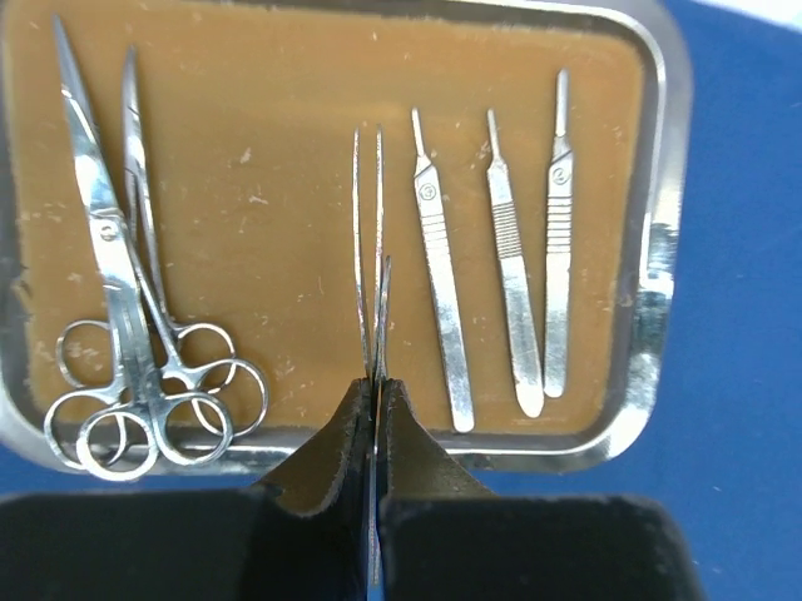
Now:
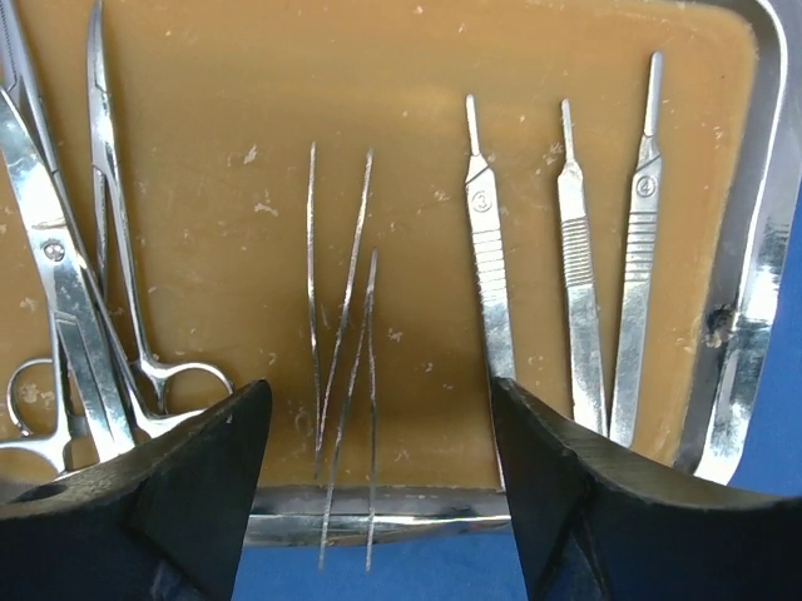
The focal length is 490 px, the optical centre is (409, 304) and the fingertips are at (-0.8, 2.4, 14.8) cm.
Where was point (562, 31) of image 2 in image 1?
[485, 56]
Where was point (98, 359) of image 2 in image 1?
[137, 321]
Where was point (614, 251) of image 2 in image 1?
[539, 228]
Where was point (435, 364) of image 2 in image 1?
[396, 324]
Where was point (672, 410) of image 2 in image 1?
[597, 362]
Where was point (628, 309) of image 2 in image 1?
[552, 277]
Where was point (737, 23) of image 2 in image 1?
[625, 46]
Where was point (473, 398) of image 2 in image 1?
[428, 352]
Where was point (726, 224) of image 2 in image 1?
[630, 206]
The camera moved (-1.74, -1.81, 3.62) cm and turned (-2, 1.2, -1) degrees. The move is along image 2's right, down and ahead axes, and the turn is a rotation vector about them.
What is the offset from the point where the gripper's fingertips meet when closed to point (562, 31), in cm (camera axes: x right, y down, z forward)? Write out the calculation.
Match in image 1: (485, 56)
Lens distortion: small
Without the rotation = (485, 56) rotated by (2, -1.2, 1) degrees = (480, 36)
Parallax in x = 480 - 562 = -82 px
Pixels from centre = 480 - 409 = 71 px
Depth = (focal length * move right - pixels from centre * move ahead) / parallax = (490 * (-1.74) - 71 * 3.62) / (-82) = (-852.6 - 257.02) / (-82) = -1109.62 / (-82) = 13.5 cm
Right of the camera = (x - centre x) * depth / focal length = (562 - 409) * 13.5 / 490 = 4.2 cm
Down from the camera = (y - centre y) * depth / focal length = (31 - 304) * 13.5 / 490 = -7.5 cm
From the fingertips = (right, down, depth) - fingertips = (4.2, -7.5, 13.5) - (-0.8, 2.4, 14.8) = (5.0, -9.9, -1.3) cm
Between the fingers? no
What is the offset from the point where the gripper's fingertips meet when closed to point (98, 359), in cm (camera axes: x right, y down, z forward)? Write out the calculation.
Match in image 1: (137, 321)
Lens distortion: small
Without the rotation = (137, 321) rotated by (2, -1.2, 1) degrees = (123, 299)
Parallax in y = 299 - 359 = -60 px
Pixels from centre = 299 - 304 = -5 px
Depth = (focal length * move down - pixels from centre * move ahead) / parallax = (490 * (-1.81) - (-5) * 3.62) / (-60) = (-886.9 - (-18.1)) / (-60) = -868.8 / (-60) = 14.5 cm
Right of the camera = (x - centre x) * depth / focal length = (98 - 409) * 14.5 / 490 = -9.2 cm
Down from the camera = (y - centre y) * depth / focal length = (359 - 304) * 14.5 / 490 = 1.6 cm
From the fingertips = (right, down, depth) - fingertips = (-9.2, 1.6, 14.5) - (-0.8, 2.4, 14.8) = (-8.4, -0.8, -0.3) cm
Between the fingers? no
